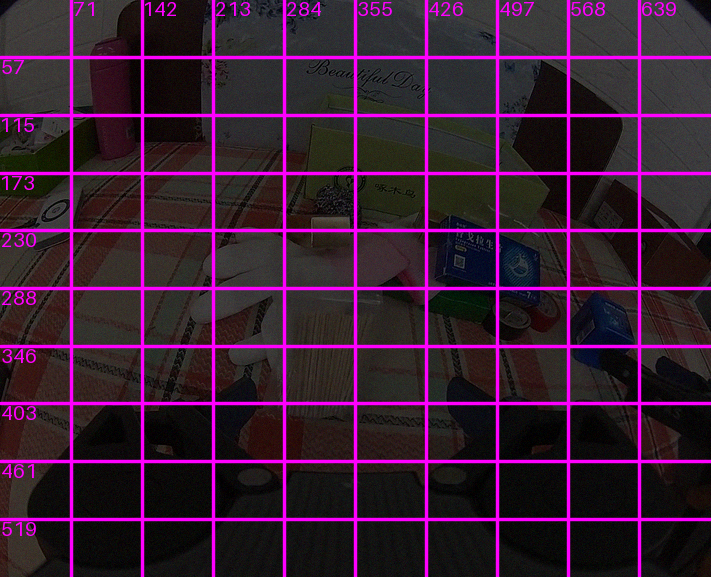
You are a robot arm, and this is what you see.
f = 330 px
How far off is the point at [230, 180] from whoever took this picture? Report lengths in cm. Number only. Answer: 36.0
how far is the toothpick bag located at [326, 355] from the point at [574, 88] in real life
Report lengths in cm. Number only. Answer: 54.2
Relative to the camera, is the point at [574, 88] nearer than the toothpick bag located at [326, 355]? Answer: No
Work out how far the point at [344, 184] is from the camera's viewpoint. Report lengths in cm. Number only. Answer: 34.1
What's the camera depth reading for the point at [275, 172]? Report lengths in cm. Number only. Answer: 38.7
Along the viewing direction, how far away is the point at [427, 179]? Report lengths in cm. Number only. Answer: 33.0
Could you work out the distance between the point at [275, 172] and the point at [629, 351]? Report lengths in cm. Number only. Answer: 51.3
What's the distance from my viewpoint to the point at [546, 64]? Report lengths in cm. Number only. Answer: 33.6
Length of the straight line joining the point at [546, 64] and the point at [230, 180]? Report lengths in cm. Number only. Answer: 49.0
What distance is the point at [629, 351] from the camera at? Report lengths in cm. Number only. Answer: 30.7
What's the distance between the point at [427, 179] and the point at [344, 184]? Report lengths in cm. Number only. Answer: 9.0
